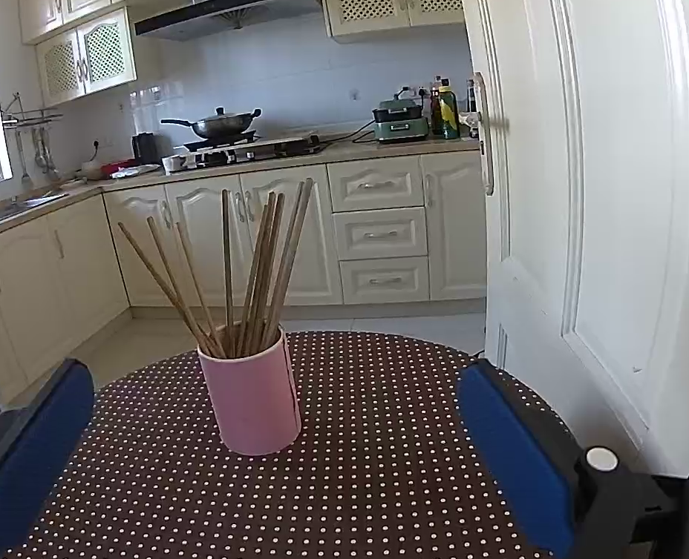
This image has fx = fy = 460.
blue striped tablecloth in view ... no
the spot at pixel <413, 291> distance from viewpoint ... 2.07m
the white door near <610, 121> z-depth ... 0.41m
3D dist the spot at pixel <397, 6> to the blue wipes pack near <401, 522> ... not found
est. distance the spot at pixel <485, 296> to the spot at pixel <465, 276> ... 0.13m
